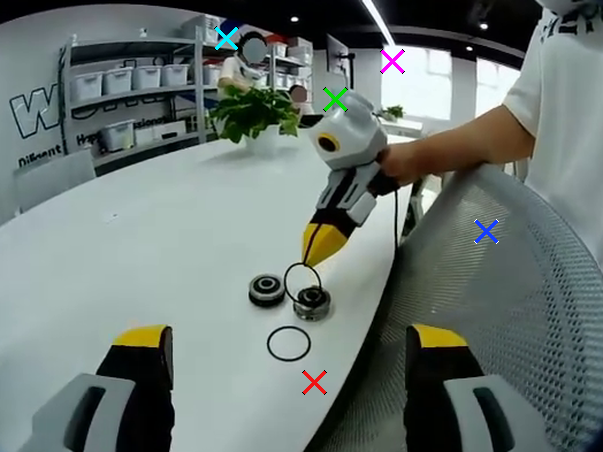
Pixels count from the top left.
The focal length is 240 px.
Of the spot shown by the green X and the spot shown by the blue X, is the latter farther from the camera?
No.
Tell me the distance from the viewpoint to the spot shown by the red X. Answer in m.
0.2 meters.
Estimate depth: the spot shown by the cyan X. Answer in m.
2.9 meters.
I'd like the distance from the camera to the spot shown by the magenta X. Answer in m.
4.5 meters.
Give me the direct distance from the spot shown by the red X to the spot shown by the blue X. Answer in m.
0.2 meters.
